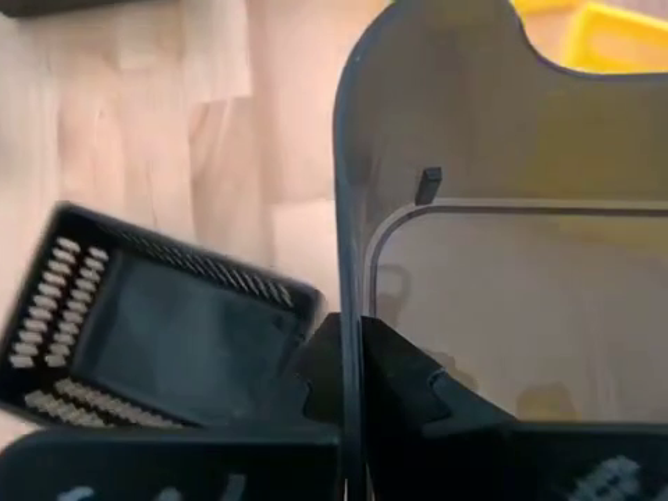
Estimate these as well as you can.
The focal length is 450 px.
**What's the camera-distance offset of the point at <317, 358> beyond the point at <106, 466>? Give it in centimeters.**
4.5 centimetres.

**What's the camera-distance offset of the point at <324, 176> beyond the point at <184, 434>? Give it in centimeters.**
25.7 centimetres.

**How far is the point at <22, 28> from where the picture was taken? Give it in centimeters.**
31.9 centimetres.

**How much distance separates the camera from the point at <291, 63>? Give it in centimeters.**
30.6 centimetres.

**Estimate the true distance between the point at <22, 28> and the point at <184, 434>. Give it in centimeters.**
40.1 centimetres.

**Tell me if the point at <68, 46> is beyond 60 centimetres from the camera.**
No.

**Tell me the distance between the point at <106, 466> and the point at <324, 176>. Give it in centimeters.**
26.6 centimetres.

